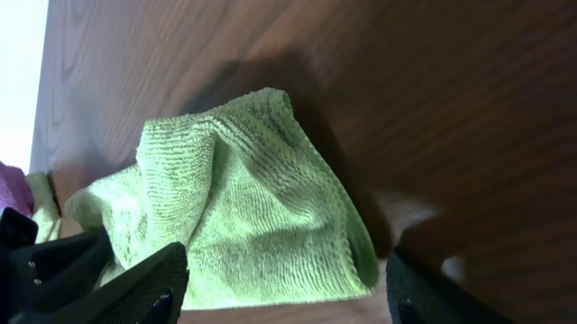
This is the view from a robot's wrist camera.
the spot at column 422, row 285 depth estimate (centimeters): 6.9
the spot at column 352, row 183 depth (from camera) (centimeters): 10.5
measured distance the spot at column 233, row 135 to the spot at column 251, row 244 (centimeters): 5.1
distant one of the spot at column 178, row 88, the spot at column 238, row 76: spot at column 178, row 88
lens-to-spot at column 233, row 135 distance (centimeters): 10.6
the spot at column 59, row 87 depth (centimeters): 39.1
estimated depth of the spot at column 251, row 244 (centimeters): 12.8
